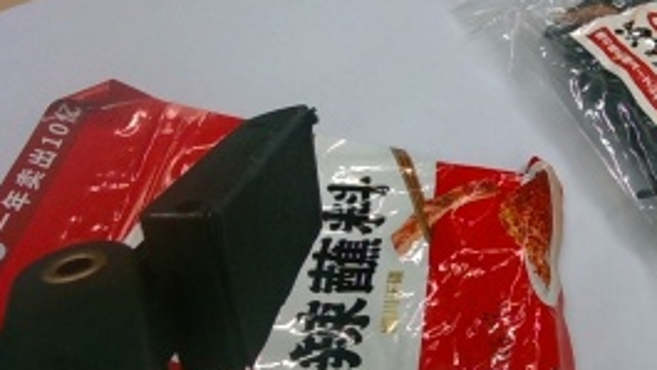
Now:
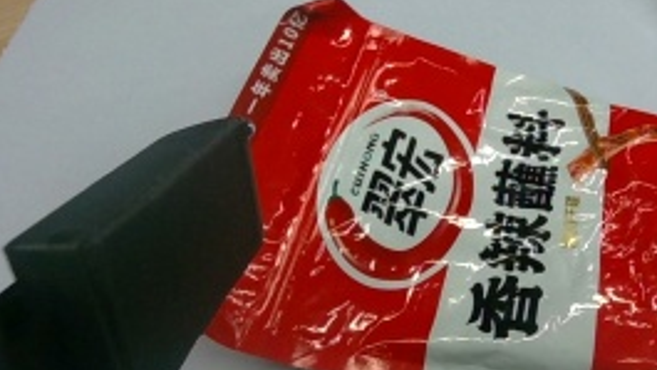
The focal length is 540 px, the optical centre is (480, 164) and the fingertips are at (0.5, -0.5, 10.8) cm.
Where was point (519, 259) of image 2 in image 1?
[334, 354]
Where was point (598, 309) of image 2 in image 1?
out of view
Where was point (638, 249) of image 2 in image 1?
[462, 325]
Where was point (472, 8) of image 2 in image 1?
[296, 69]
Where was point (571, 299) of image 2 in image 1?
out of view
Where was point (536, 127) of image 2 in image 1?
[358, 197]
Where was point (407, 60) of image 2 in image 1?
[210, 141]
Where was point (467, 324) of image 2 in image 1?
out of view
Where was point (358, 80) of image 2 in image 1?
[149, 172]
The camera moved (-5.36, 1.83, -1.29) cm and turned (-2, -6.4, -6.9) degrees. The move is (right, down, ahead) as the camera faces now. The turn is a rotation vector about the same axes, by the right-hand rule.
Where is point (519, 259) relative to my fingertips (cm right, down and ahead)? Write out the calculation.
In image 1: (334, 354)
Lens distortion: small
Corrected for the turn = (334, 354) rotated by (2, 6.4, 6.9) degrees = (379, 314)
Shift in x = 379 - 519 = -140 px
Pixels from centre = 379 - 480 = -101 px
Depth = (focal length × move right - pixels from centre × move ahead) / shift = (540 × (-5.36) - (-101) × (-1.29)) / (-140) = (-2894.4 - 130.29) / (-140) = -3024.69 / (-140) = 21.6 cm
Right of the camera = (x - centre x) × depth / focal length = (519 - 480) × 21.6 / 540 = 1.6 cm
Down from the camera = (y - centre y) × depth / focal length = (259 - 164) × 21.6 / 540 = 3.8 cm
Offset = (right, down, depth) - fingertips = (1.6, 3.8, 21.6) - (0.5, -0.5, 10.8) = (1.1, 4.3, 10.8) cm
Is that point where the fingertips would close? no
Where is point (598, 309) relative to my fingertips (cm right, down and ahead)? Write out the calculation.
In image 1: out of view, so can't triangulate
Depth by eye ≈ 19.8 cm
Right of the camera = (x - centre x) × depth / focal length = (598 - 480) × 19.8 / 540 = 4.3 cm
Down from the camera = (y - centre y) × depth / focal length = (309 - 164) × 19.8 / 540 = 5.3 cm
Offset = (right, down, depth) - fingertips = (4.3, 5.3, 19.8) - (0.5, -0.5, 10.8) = (3.8, 5.8, 9.0) cm
Is that point where the fingertips would close? no
